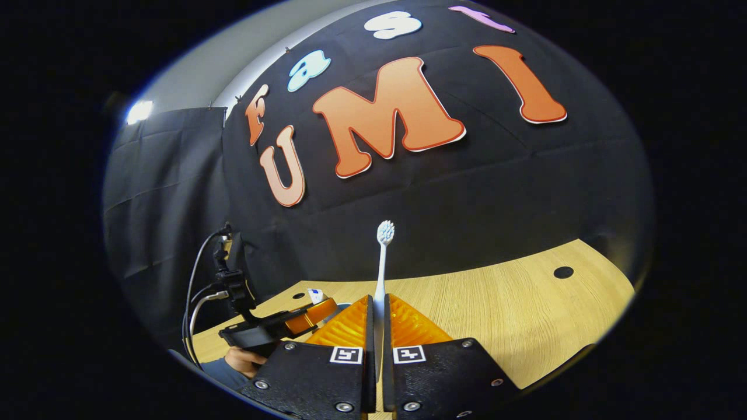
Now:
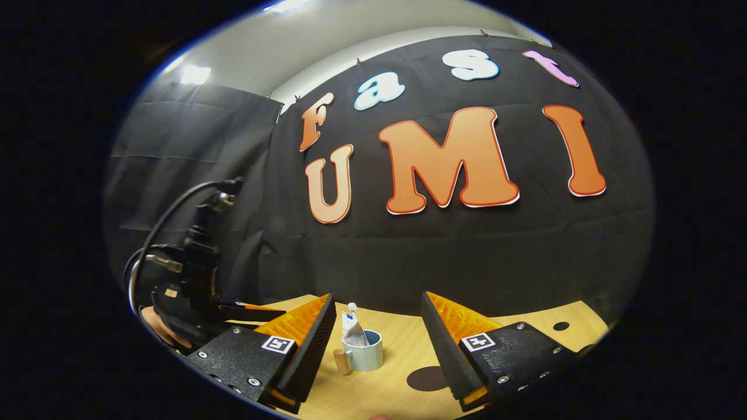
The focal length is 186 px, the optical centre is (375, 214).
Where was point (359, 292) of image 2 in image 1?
[340, 266]
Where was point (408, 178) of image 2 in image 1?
[348, 140]
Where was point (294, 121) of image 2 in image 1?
[239, 120]
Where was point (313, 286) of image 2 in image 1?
[301, 271]
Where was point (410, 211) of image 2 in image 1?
[359, 171]
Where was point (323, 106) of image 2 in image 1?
[261, 98]
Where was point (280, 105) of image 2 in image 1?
[223, 109]
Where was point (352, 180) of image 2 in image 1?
[300, 157]
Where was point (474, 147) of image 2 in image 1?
[405, 94]
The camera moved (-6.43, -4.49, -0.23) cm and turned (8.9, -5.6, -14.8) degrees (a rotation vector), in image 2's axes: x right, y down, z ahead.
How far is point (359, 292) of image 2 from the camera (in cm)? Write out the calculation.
Same point in image 1: (340, 266)
Lens distortion: too large to triangulate
Estimated depth: about 61.5 cm
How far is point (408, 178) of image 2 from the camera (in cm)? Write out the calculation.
Same point in image 1: (348, 140)
Lens distortion: too large to triangulate
Estimated depth: about 49.8 cm
